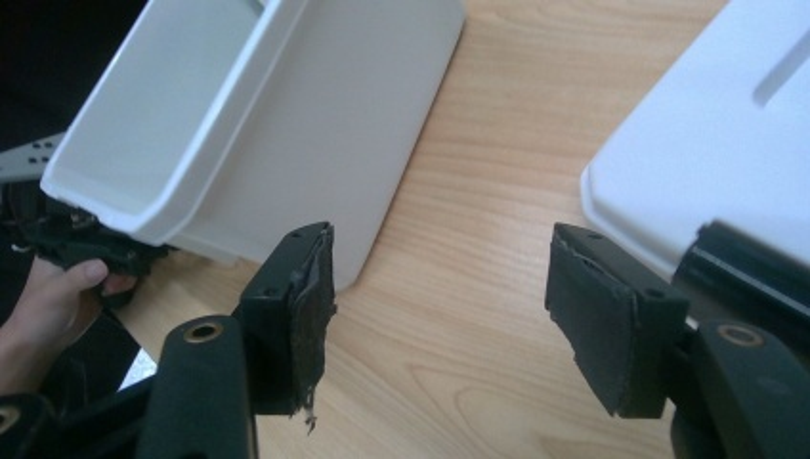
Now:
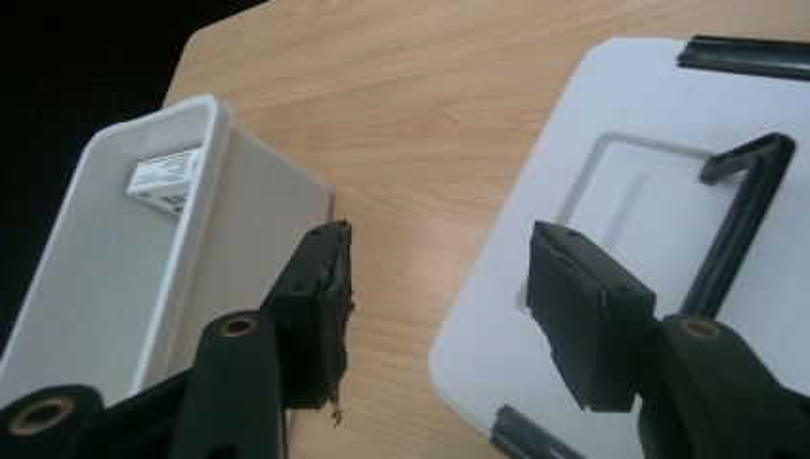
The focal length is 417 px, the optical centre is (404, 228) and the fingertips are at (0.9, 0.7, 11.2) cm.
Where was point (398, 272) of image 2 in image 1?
[542, 98]
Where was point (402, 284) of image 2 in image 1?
[545, 110]
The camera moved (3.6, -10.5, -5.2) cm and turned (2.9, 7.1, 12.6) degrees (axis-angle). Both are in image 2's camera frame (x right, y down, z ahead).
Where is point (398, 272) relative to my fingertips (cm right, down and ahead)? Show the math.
In image 1: (542, 98)
Lens distortion: small
With the camera's turn undone = (542, 98) rotated by (-2.9, -7.1, -12.6) degrees = (458, 104)
Disparity in y = 104 - 272 = -168 px
Pixels from centre = 104 - 228 = -124 px
Depth = (focal length · move down - pixels from centre · move ahead) / disparity = (417 · (-10.5) - (-124) · (-5.2)) / (-168) = (-4378.5 - 644.8) / (-168) = -5023.3 / (-168) = 29.9 cm
Right of the camera = (x - centre x) · depth / focal length = (398 - 404) · 29.9 / 417 = -0.4 cm
Down from the camera = (y - centre y) · depth / focal length = (272 - 228) · 29.9 / 417 = 3.2 cm
From the fingertips = (right, down, depth) - fingertips = (-0.4, 3.2, 29.9) - (0.9, 0.7, 11.2) = (-1.3, 2.5, 18.7) cm
Between the fingers? no
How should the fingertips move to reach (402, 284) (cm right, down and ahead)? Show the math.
In image 1: (545, 110)
Lens distortion: small
With the camera's turn undone = (545, 110) rotated by (-2.9, -7.1, -12.6) degrees = (463, 114)
Disparity in y = 114 - 284 = -170 px
Pixels from centre = 114 - 228 = -114 px
Depth = (focal length · move down - pixels from centre · move ahead) / disparity = (417 · (-10.5) - (-114) · (-5.2)) / (-170) = (-4378.5 - 592.8) / (-170) = -4971.3 / (-170) = 29.2 cm
Right of the camera = (x - centre x) · depth / focal length = (402 - 404) · 29.2 / 417 = -0.1 cm
Down from the camera = (y - centre y) · depth / focal length = (284 - 228) · 29.2 / 417 = 3.9 cm
From the fingertips = (right, down, depth) - fingertips = (-0.1, 3.9, 29.2) - (0.9, 0.7, 11.2) = (-1.0, 3.2, 18.0) cm
Between the fingers? no
